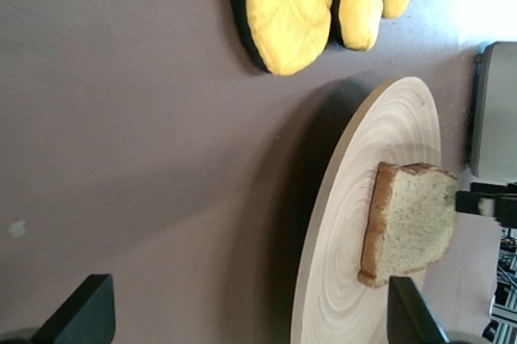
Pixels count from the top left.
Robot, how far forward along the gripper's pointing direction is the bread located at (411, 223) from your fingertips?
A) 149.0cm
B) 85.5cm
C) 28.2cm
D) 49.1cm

C

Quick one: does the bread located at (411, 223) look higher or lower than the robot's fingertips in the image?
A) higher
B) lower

A

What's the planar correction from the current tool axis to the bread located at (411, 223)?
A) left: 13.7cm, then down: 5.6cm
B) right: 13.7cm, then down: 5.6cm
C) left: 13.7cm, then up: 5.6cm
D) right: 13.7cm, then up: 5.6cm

B

